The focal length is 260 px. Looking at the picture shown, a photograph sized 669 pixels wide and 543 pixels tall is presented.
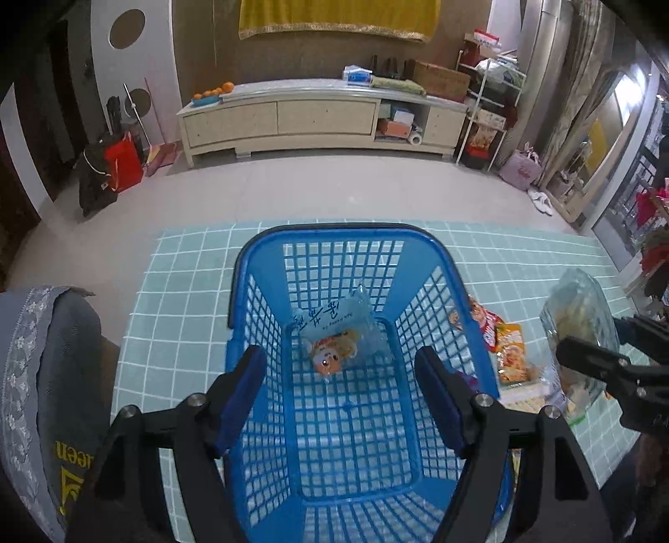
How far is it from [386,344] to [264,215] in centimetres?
90.6

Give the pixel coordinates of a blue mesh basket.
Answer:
(317, 246)

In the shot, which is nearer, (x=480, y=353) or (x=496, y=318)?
(x=480, y=353)

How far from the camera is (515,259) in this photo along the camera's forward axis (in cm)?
38.5

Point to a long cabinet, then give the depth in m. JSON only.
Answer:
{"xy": [322, 116], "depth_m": 1.176}

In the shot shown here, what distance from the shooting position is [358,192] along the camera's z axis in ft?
3.826

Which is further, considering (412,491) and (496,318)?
(496,318)

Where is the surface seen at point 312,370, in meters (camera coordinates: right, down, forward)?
(-0.028, 0.097, 0.262)

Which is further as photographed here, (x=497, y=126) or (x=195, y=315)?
(x=497, y=126)

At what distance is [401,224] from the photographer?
0.218m

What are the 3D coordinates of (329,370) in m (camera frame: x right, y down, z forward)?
(-0.009, 0.090, 0.244)

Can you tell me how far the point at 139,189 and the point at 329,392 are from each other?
1.635 metres

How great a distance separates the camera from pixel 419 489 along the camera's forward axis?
0.181m

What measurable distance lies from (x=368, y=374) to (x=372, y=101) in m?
1.374

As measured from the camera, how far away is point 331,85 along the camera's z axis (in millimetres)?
1079

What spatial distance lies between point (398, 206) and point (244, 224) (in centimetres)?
90.0

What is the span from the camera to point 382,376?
26.3cm

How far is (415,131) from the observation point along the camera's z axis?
132.5 cm

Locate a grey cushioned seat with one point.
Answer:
(46, 375)

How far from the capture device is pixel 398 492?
0.186 metres
